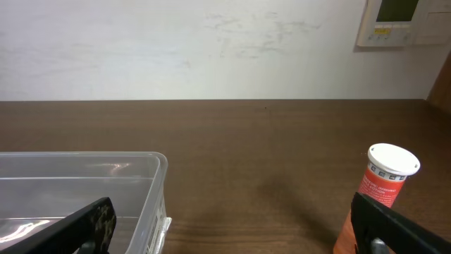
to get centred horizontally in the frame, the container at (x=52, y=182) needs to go right.
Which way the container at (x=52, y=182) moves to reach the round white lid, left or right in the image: right.
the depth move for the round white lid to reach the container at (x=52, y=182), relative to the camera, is farther
